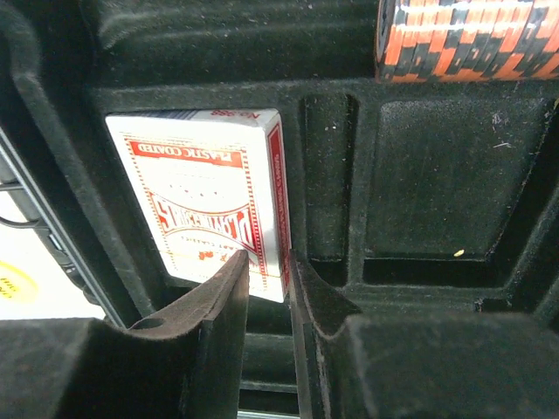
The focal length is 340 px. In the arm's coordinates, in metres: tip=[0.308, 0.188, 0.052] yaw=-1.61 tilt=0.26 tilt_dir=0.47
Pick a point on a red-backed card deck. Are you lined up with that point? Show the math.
Red-backed card deck: at (201, 192)
Spot straight below the gripper: (269, 253)
Gap right in the image ≈ -0.028 m
Gap up in the image ≈ 0.029 m
Image right, in the arm's axes = (cos(yaw), sin(yaw)) = (cos(-1.61), sin(-1.61)) = (-0.039, -0.999)
Image up, in the arm's axes = (-sin(yaw), cos(yaw)) = (0.999, -0.039)
Move = gap right × image right + gap up × image up = -0.028 × (-0.039, -0.999) + 0.029 × (0.999, -0.039) = (0.030, 0.027) m
New position = tip + move = (0.308, 0.188) + (0.030, 0.027) = (0.338, 0.215) m
Length of the move = √(0.030² + 0.027²) = 0.040 m
Lined up (within 0.02 m)? 0.040 ≥ 0.02, so no
